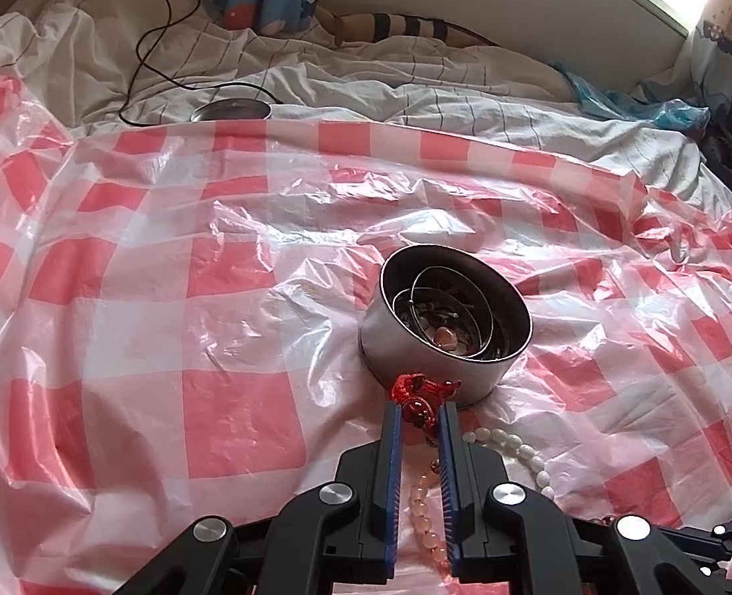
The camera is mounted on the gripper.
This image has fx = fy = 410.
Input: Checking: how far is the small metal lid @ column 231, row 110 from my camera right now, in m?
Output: It's about 0.451 m away.
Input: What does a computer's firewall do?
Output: Blocks unwanted network traffic.
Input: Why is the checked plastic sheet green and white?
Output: The checked plastic sheet is actually red and white, not green and white.
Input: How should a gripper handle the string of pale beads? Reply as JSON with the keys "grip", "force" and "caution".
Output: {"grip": "pinch a few beads together between the jaws", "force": "light", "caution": "lift slowly and don't pull hard, as the string could snap or snag"}
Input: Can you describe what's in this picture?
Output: A black two-fingered gripper reaches over a shiny checked plastic sheet towards a red item beside an open round metal container with jewellery-like pieces inside, with beads lying nearby and rumpled striped fabric behind.
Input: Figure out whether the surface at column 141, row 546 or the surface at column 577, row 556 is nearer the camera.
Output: The surface at column 577, row 556.
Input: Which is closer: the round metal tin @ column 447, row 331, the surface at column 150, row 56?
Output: Going with the round metal tin @ column 447, row 331.
